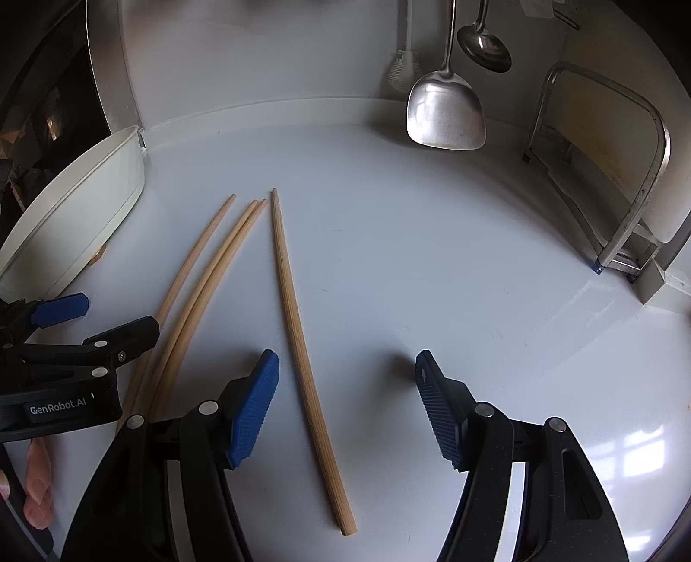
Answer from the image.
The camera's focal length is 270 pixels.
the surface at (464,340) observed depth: 13cm
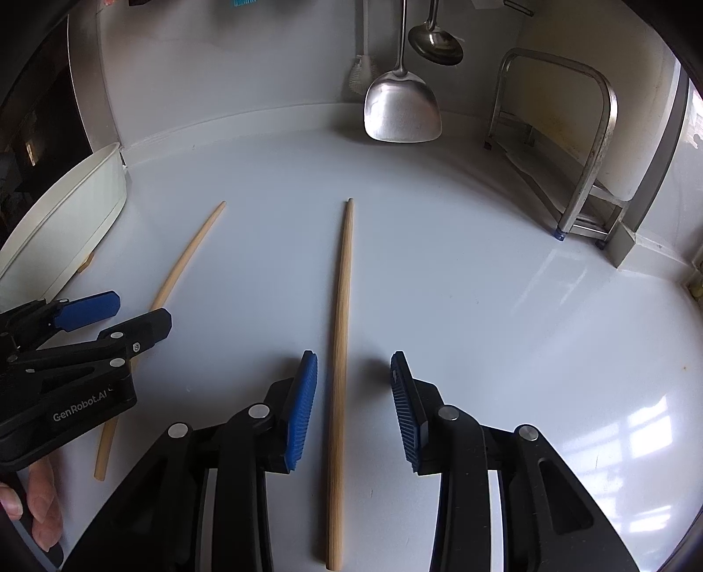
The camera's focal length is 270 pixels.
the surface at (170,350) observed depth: 13cm
